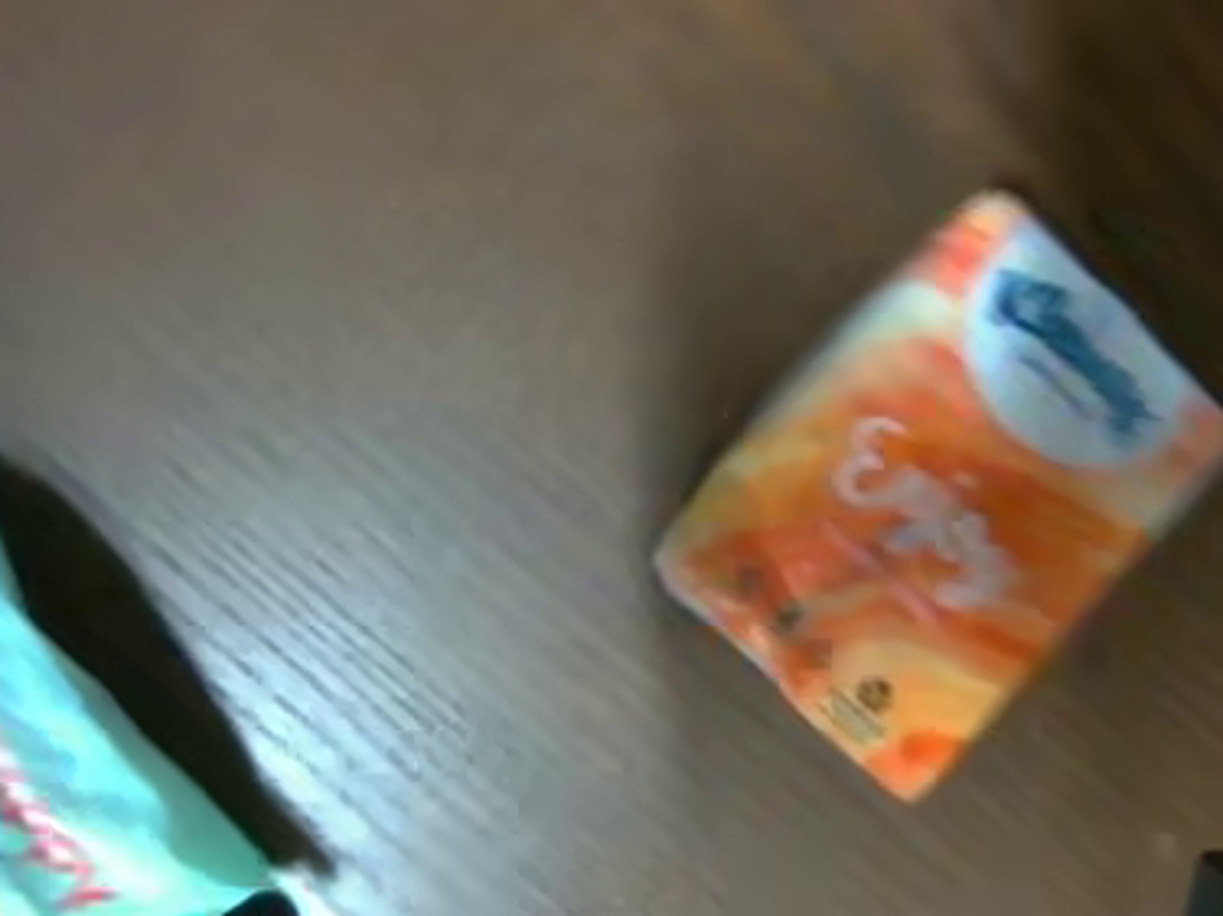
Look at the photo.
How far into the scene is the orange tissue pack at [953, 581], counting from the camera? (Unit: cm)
15 cm
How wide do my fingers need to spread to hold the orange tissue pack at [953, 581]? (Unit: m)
0.07 m
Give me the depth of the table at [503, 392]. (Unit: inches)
7 in
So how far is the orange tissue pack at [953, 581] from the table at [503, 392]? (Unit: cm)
8 cm
